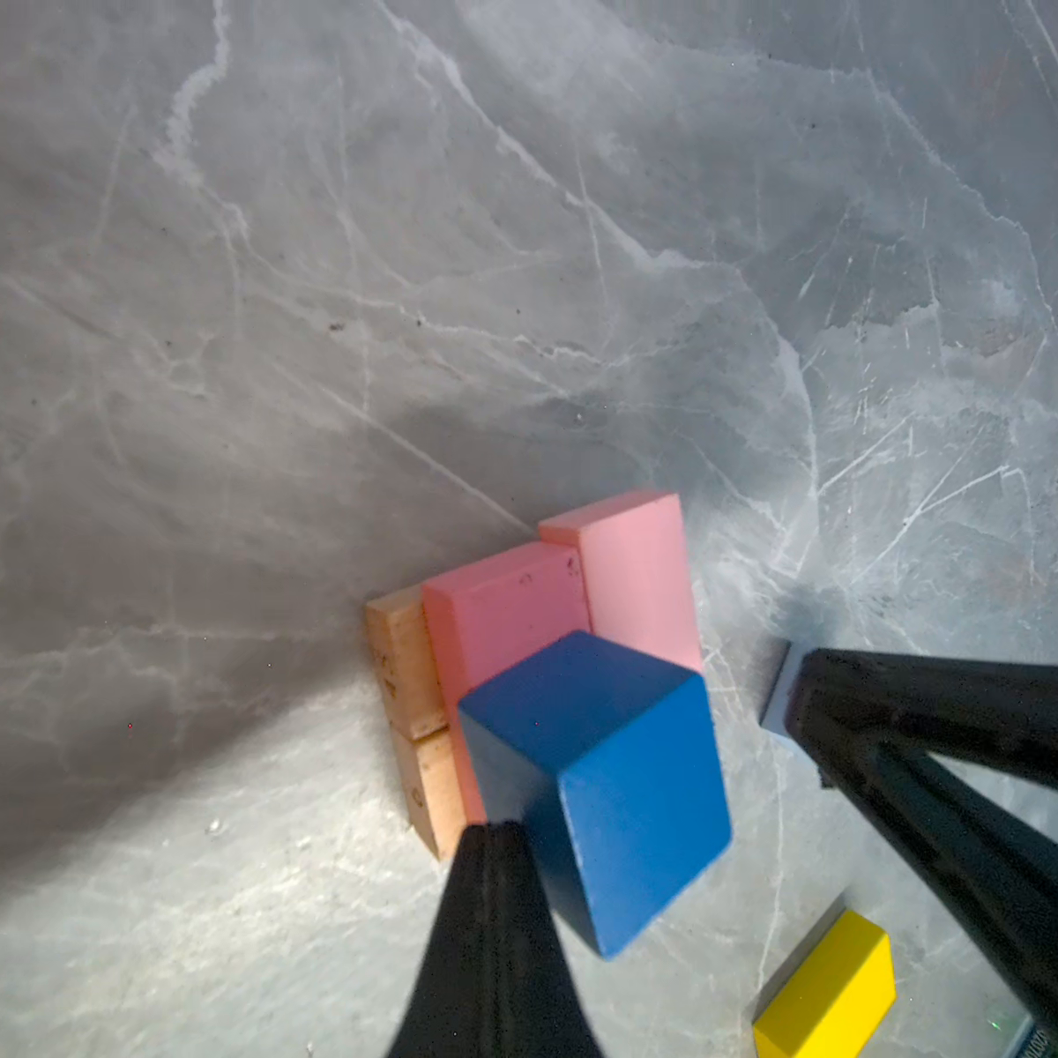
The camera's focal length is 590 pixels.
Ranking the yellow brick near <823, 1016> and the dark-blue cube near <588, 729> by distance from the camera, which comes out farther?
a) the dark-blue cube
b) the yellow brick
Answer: b
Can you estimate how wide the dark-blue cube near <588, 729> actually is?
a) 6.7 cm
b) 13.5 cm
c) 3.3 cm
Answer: c
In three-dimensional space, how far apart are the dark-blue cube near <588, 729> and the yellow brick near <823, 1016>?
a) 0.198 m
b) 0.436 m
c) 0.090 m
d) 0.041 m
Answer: a
